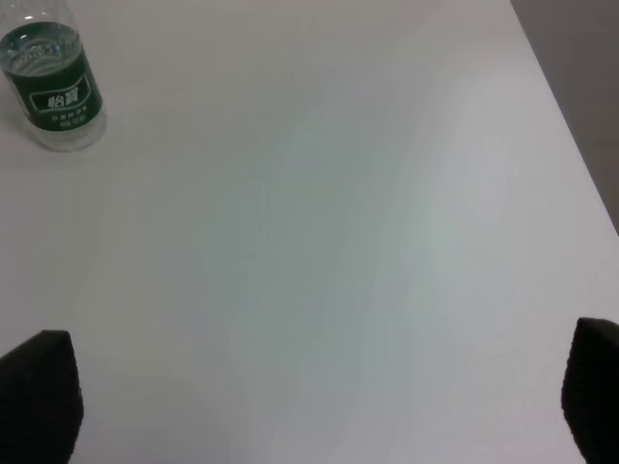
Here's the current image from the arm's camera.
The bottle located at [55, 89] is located fifteen inches from the end effector's fingertips.
